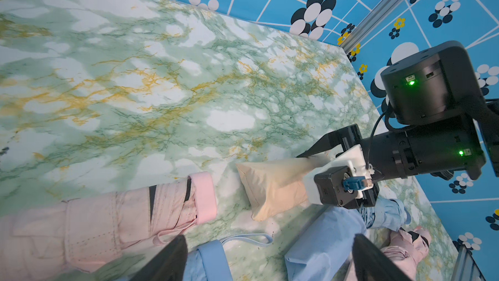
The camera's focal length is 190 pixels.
Does the direction the gripper faces take it within 33 mm of the plump beige sleeve at pixel 273,183? Write 1 for yes and 0 for no.
0
How far in the gripper's pointing direction does the plump beige sleeve at pixel 273,183 lie beyond the fingertips in millimetres?
Approx. 131 mm
For this image, determine the depth of the blue umbrella at pixel 210,270. Report lengths in millimetres.
Approx. 186 mm
Say the move that gets the fingers lined up with the blue umbrella at pixel 210,270. Report lengths in millimetres.
56 mm left; 106 mm down
Estimate the left/right move needed to align the gripper with the pink umbrella at pixel 120,212. Report lengths in millimetres.
128 mm left
